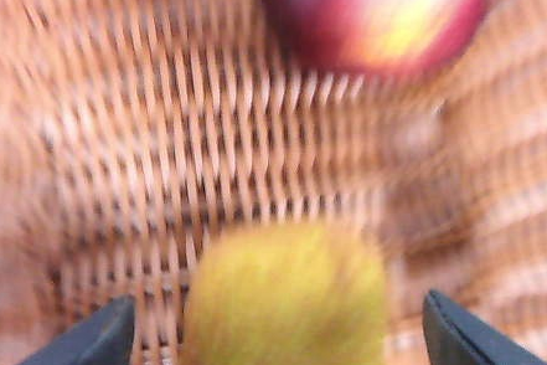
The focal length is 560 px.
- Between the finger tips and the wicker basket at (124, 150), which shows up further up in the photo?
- The wicker basket at (124, 150).
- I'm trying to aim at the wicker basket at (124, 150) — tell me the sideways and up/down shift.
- Left: 2.0 inches; up: 0.6 inches.
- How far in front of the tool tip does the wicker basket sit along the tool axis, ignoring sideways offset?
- 2.7 inches.
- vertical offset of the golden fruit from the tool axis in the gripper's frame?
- Down: 0.4 inches.
